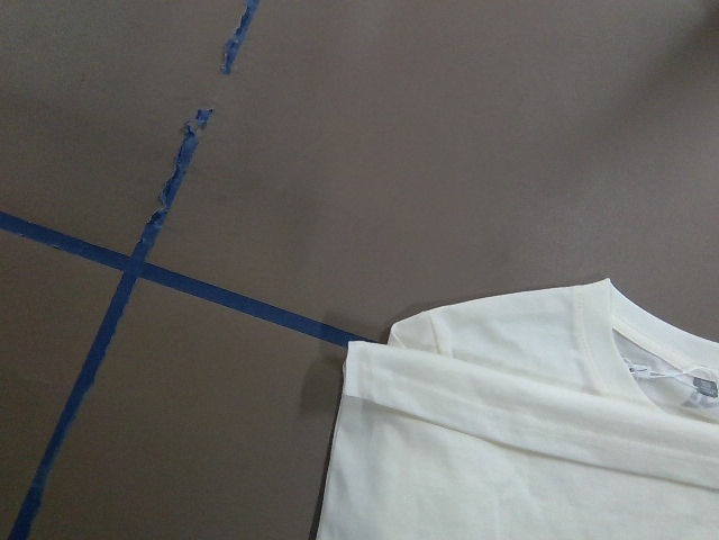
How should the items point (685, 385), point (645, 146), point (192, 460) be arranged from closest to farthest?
point (192, 460) → point (685, 385) → point (645, 146)

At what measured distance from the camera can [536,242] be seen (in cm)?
36.2

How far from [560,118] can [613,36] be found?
87mm

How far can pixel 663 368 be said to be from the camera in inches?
14.00

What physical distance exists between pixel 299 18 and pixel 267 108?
7.3cm

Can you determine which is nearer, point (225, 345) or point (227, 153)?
point (225, 345)

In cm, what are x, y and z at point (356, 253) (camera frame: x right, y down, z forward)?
(-0.2, -1.3, 34.6)

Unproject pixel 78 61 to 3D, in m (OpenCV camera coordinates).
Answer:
(-0.188, -0.141, 0.348)

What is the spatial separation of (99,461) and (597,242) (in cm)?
35.1

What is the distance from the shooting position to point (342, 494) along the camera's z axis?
12.48 inches

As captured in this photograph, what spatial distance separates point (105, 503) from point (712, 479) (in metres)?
0.38

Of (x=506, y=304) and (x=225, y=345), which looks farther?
(x=506, y=304)

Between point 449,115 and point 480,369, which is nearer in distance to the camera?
point 480,369

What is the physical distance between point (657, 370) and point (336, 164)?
0.852ft

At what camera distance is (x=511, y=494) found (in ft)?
1.07

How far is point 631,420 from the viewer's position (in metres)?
0.34

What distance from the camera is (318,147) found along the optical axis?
1.169 feet

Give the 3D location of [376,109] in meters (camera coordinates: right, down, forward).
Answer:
(0.012, -0.114, 0.366)

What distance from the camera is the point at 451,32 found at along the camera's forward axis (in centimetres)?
38.4

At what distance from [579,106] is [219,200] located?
26.8cm

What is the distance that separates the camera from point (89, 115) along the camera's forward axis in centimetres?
34.2

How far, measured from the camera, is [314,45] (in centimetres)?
37.0

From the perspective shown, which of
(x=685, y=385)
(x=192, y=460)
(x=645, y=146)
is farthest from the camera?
(x=645, y=146)
